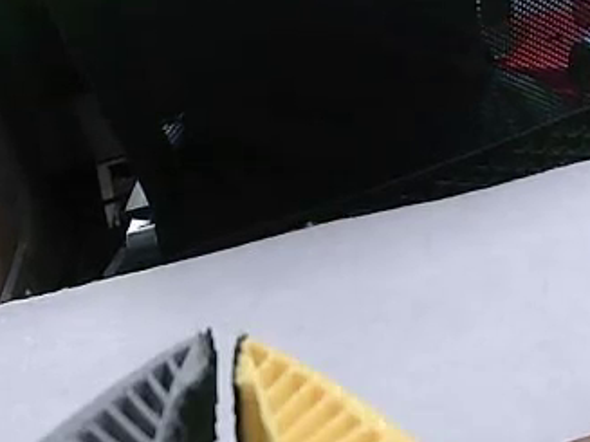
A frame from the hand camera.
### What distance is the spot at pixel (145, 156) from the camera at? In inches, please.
24.0

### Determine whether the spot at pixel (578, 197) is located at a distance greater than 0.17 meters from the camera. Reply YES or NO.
YES

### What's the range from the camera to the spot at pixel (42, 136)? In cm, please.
147.4

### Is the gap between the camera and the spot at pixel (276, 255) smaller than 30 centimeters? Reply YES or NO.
NO

